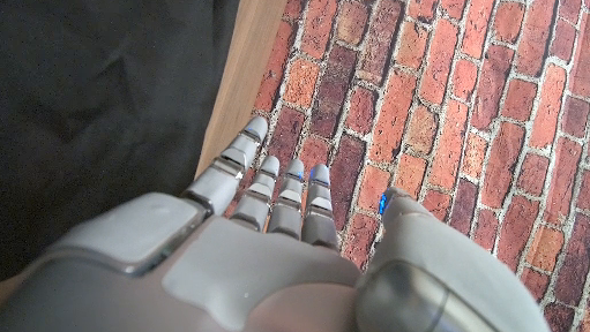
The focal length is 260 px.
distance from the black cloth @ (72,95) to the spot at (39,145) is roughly 1.0 in
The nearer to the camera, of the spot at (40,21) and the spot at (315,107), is the spot at (40,21).
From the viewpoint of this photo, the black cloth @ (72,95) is 5.0 in away.
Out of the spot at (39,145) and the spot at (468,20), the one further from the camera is the spot at (468,20).
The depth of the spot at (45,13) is 4.3 in.
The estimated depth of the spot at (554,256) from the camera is 20.8 in.
